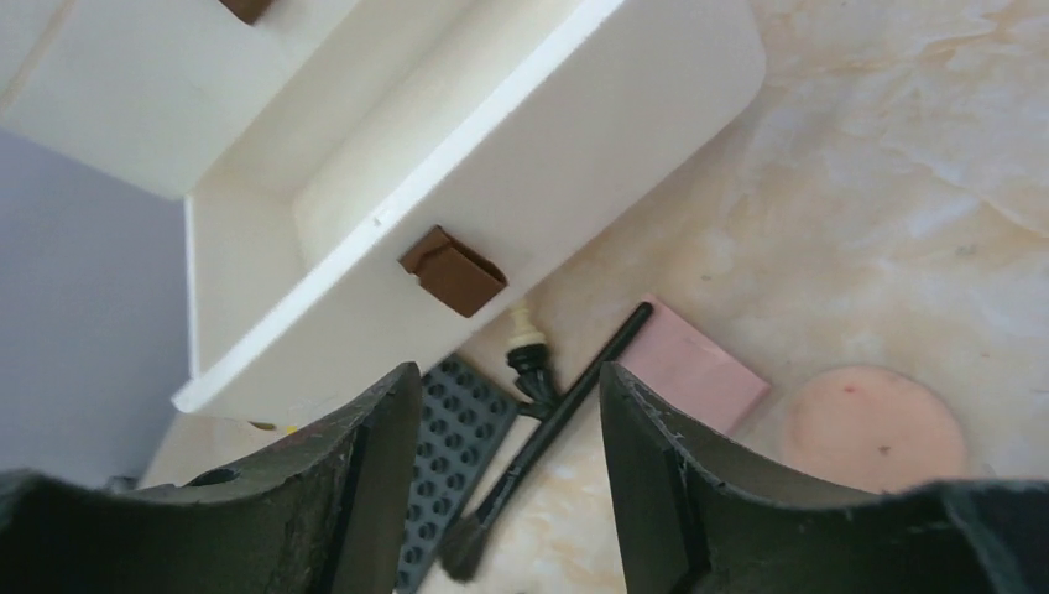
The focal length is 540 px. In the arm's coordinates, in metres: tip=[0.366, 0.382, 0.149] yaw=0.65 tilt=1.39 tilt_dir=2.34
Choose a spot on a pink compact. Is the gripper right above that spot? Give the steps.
Pink compact: pixel (693, 365)
Where the gripper would land: (675, 455)
Error right in the image ≈ 0.018 m
Error up in the image ≈ 0.037 m
Image right, in the arm's axes = (cos(yaw), sin(yaw)) = (cos(0.65), sin(0.65)) = (0.796, 0.605)
Image up, in the arm's axes = (-sin(yaw), cos(yaw)) = (-0.605, 0.796)
Move = error right × image right + error up × image up = 0.018 × (0.796, 0.605) + 0.037 × (-0.605, 0.796) = (-0.008, 0.040) m
Goal = tip + move = (0.366, 0.382) + (-0.008, 0.040) = (0.358, 0.422) m
Distance to move = √((-0.008)² + 0.040²) = 0.041 m
Lined up (within 0.02 m)? 0.041 ≥ 0.02, so no
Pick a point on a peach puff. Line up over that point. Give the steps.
Peach puff: pixel (878, 427)
Where the gripper would land: (675, 455)
Error right in the image ≈ 0.082 m
Error up in the image ≈ -0.002 m
Image right, in the arm's axes = (cos(yaw), sin(yaw)) = (cos(0.65), sin(0.65)) = (0.796, 0.605)
Image up, in the arm's axes = (-sin(yaw), cos(yaw)) = (-0.605, 0.796)
Move = error right × image right + error up × image up = 0.082 × (0.796, 0.605) + (-0.002) × (-0.605, 0.796) = (0.066, 0.048) m
Goal = tip + move = (0.366, 0.382) + (0.066, 0.048) = (0.432, 0.430) m
Distance to move = √(0.066² + 0.048²) = 0.082 m
Already lined up (within 0.02 m)? 0.082 ≥ 0.02, so no
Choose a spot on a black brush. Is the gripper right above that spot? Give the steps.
Black brush: pixel (557, 421)
Where the gripper would land: (675, 455)
Error right in the image ≈ -0.051 m
Error up in the image ≈ 0.020 m
Image right, in the arm's axes = (cos(yaw), sin(yaw)) = (cos(0.65), sin(0.65)) = (0.796, 0.605)
Image up, in the arm's axes = (-sin(yaw), cos(yaw)) = (-0.605, 0.796)
Move = error right × image right + error up × image up = -0.051 × (0.796, 0.605) + 0.020 × (-0.605, 0.796) = (-0.053, -0.015) m
Goal = tip + move = (0.366, 0.382) + (-0.053, -0.015) = (0.313, 0.367) m
Distance to move = √((-0.053)² + (-0.015)²) = 0.055 m
Lined up (within 0.02 m)? 0.055 ≥ 0.02, so no
